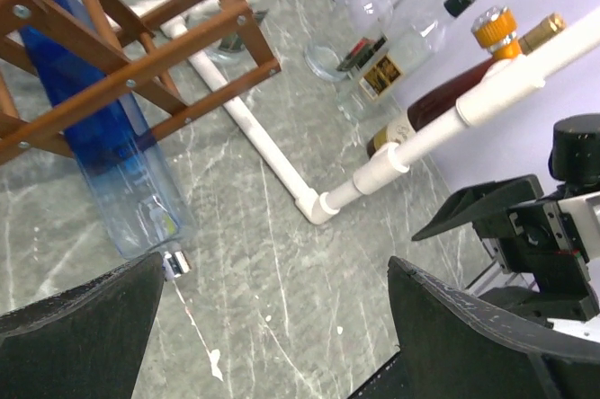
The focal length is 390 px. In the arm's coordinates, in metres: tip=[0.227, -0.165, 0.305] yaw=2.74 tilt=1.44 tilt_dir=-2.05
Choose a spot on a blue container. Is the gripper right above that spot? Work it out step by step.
Blue container: pixel (147, 216)
Going straight down, the gripper lands at: (125, 368)
Gap right in the image ≈ -0.023 m (as if seen from straight overhead; perspective puts the point's pixel right of the landing spot)
Gap up in the image ≈ 0.114 m
Image right, in the arm's axes = (cos(yaw), sin(yaw)) = (cos(2.74), sin(2.74)) = (-0.920, 0.391)
Image up, in the arm's axes = (-sin(yaw), cos(yaw)) = (-0.391, -0.920)
Move = gap right × image right + gap up × image up = -0.023 × (-0.920, 0.391) + 0.114 × (-0.391, -0.920) = (-0.023, -0.114) m
Goal = tip + move = (0.227, -0.165) + (-0.023, -0.114) = (0.204, -0.279) m
Distance to move = √((-0.023)² + (-0.114)²) = 0.116 m
Lined up (within 0.02 m)? 0.116 ≥ 0.02, so no
